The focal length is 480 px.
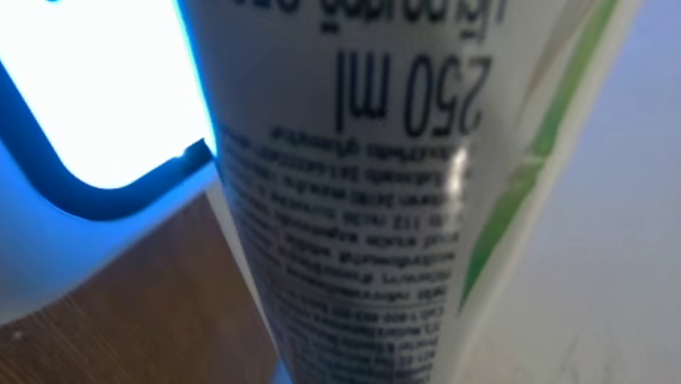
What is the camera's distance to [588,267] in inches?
9.01

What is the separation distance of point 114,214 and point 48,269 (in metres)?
0.017

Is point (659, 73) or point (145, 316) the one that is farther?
point (145, 316)

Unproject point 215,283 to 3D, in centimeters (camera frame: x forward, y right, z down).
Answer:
(27.3, -7.0, 5.2)

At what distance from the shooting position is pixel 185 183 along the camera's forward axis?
119 mm

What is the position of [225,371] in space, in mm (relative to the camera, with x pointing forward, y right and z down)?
(281, -67, 105)

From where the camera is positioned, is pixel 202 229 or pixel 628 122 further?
pixel 202 229

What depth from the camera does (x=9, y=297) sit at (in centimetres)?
9.0

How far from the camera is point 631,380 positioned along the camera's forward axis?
27.0 cm

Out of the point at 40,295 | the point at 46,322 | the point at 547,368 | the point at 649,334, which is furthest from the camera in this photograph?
the point at 547,368

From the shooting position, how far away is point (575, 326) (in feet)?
0.838

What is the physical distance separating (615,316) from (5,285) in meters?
0.263

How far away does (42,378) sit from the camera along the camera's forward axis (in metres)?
0.166

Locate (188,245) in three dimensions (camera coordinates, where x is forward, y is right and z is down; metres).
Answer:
(0.249, -0.077, 0.027)

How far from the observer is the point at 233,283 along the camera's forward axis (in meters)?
0.290

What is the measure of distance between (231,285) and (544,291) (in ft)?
0.584

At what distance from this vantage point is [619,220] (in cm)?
20.9

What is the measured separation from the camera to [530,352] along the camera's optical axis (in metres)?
0.276

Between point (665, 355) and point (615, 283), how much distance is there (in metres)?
0.064

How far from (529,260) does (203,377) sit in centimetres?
18.2

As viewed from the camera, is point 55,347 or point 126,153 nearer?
point 126,153

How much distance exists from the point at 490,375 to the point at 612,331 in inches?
3.23

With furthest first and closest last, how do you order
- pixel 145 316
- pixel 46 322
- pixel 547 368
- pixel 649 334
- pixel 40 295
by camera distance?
pixel 547 368 → pixel 649 334 → pixel 145 316 → pixel 46 322 → pixel 40 295
